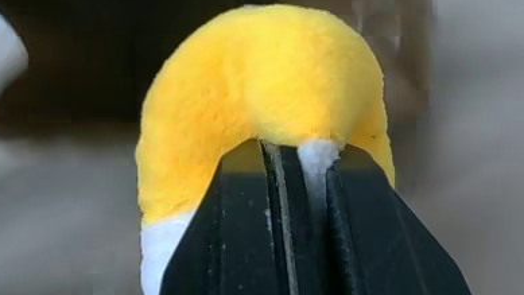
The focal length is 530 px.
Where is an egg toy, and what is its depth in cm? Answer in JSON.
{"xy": [257, 94], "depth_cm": 9.5}
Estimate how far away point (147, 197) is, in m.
0.105
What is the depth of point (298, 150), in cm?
8.5
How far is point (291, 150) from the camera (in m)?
0.085
